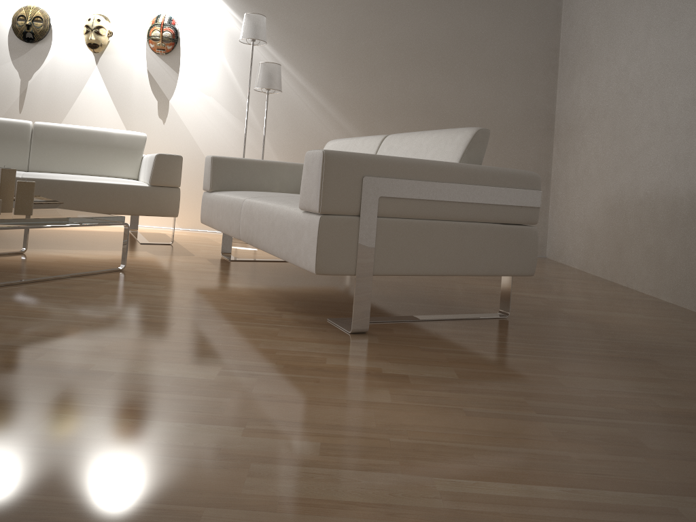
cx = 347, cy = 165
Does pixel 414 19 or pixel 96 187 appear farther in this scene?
pixel 414 19

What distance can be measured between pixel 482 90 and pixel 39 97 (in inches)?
144

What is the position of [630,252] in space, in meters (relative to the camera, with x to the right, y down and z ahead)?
(1.65, 0.51, 3.47)

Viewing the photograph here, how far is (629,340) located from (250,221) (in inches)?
59.1

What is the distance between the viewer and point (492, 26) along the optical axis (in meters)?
4.93

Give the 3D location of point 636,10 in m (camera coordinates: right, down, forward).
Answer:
(1.76, -0.95, 3.62)

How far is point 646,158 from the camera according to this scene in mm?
3366

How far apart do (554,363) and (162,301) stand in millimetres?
1345

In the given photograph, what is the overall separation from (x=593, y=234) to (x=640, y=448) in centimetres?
303

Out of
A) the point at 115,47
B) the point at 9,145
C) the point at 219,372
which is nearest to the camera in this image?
the point at 219,372

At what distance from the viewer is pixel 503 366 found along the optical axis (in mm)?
1666

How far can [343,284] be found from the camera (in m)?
2.82

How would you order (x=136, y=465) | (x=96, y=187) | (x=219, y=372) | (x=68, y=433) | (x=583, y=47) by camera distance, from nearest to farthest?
(x=136, y=465), (x=68, y=433), (x=219, y=372), (x=96, y=187), (x=583, y=47)

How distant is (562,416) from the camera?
1.31 m

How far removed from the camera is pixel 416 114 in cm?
491

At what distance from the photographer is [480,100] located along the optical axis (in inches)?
194

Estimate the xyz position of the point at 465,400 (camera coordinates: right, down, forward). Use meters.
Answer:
(0.27, 0.54, 1.36)

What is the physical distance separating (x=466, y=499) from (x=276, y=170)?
2635 mm

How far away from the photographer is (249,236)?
2.48 meters

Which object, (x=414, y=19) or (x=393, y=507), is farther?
(x=414, y=19)

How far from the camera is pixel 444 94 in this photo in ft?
16.1

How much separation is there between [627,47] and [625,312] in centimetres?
182

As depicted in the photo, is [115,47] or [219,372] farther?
[115,47]
